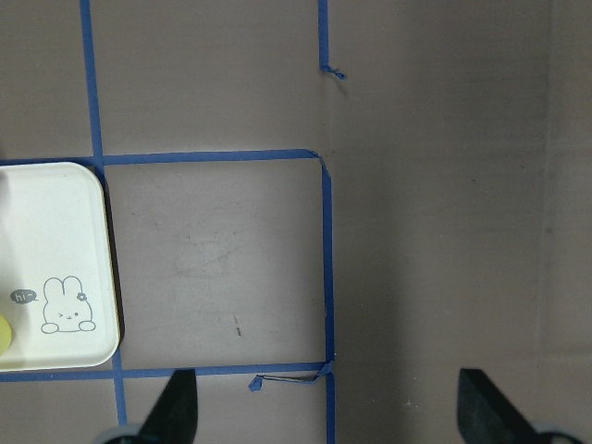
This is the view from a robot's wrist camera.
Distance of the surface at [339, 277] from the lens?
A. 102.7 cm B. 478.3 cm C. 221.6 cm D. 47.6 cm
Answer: D
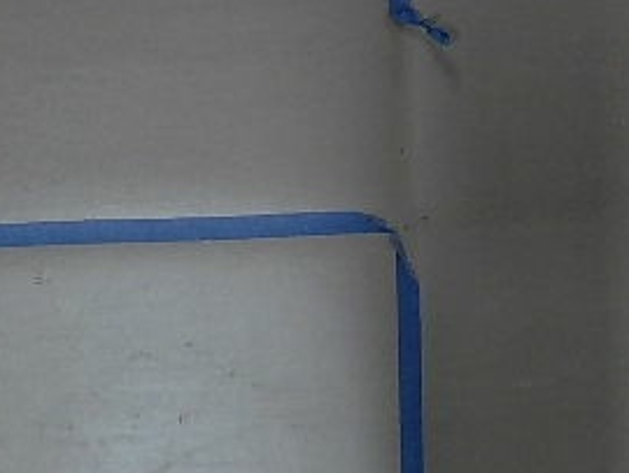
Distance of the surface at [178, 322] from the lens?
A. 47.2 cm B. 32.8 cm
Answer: A
